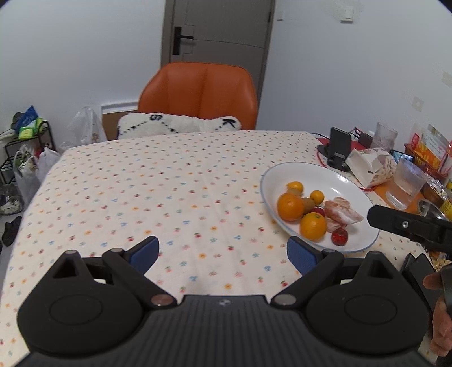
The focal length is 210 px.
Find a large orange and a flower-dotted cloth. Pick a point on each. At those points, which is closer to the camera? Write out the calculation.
Large orange: at (289, 205), depth ≈ 27.8 cm
Flower-dotted cloth: at (189, 190), depth ≈ 33.9 cm
Comparison: 27.8 < 33.9
Closer: large orange
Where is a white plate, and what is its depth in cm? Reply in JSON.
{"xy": [314, 177], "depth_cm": 36.8}
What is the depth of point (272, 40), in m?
1.419
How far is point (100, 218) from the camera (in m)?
0.267
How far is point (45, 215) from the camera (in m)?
0.247
